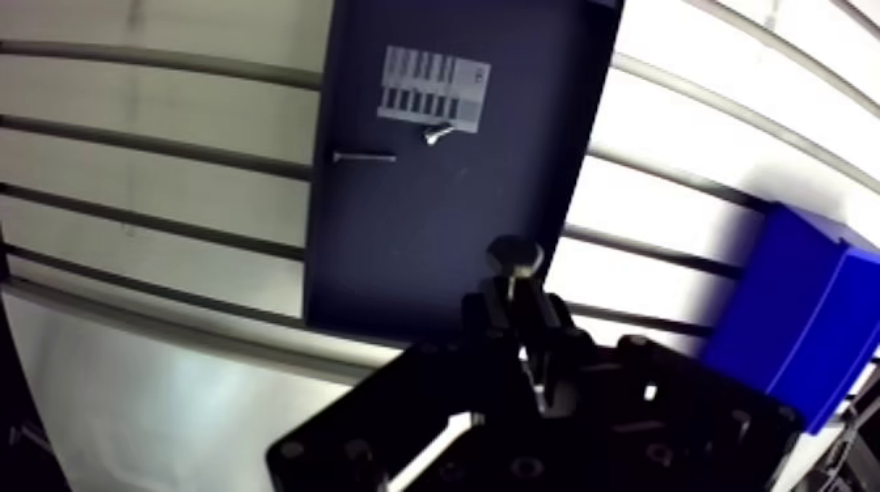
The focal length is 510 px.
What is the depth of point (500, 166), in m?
0.255
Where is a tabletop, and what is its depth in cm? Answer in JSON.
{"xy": [157, 143], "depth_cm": 25.6}
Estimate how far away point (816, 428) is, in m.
0.277
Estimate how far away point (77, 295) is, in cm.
30.0
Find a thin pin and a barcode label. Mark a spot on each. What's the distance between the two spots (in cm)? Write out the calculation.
Thin pin: pixel (364, 157), depth ~ 24.6 cm
Barcode label: pixel (434, 87), depth ~ 23.5 cm
Gap across the image ~ 4.8 cm
Depth gap = 24.6 - 23.5 = 1.1 cm
Distance = sqrt(gap across the image**2 + depth gap**2) = sqrt(4.8**2 + 1.1**2) = 4.9 cm
